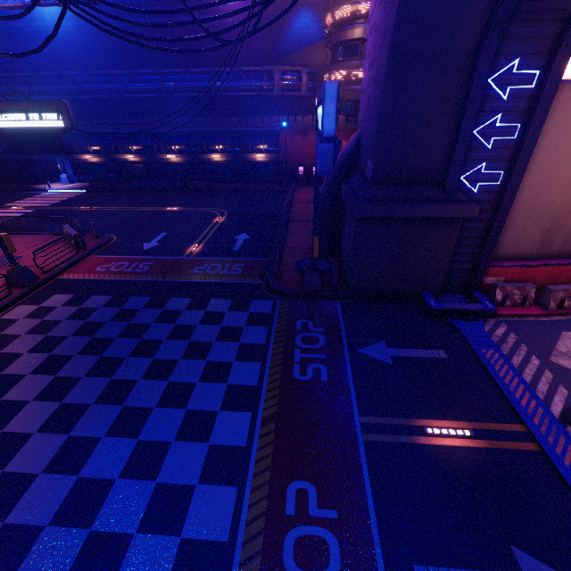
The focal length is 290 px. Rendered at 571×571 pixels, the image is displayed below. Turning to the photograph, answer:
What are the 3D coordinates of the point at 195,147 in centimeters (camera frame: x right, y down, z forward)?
(-1005, -1545, 3200)

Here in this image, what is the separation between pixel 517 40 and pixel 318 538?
44.6ft

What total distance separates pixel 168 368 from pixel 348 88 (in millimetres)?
31638

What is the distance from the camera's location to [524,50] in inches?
328

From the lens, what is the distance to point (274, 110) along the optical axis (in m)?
32.8

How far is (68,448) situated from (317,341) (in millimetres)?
7467

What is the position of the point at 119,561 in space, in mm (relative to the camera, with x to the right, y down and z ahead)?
(-3030, 5029, 5199)

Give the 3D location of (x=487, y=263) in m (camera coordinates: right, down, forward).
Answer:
(8.19, -0.89, 11.57)

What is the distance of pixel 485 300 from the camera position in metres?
11.5

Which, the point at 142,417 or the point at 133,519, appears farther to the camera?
the point at 142,417

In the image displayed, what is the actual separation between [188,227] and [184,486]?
17661 mm

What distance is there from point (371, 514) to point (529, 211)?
12.3 m

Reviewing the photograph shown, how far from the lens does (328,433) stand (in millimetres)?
7242

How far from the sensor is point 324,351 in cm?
972

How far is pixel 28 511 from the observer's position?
588 centimetres

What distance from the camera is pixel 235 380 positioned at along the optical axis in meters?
8.72

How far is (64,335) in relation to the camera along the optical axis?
10.6 meters

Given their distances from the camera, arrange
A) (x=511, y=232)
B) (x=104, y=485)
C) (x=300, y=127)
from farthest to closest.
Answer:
(x=300, y=127)
(x=511, y=232)
(x=104, y=485)

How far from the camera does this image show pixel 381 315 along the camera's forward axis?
11.4m

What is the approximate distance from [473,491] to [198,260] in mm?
14563

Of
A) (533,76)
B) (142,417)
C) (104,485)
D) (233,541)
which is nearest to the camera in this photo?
(233,541)

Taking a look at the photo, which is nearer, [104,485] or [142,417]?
[104,485]

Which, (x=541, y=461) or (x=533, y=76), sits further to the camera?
(x=533, y=76)
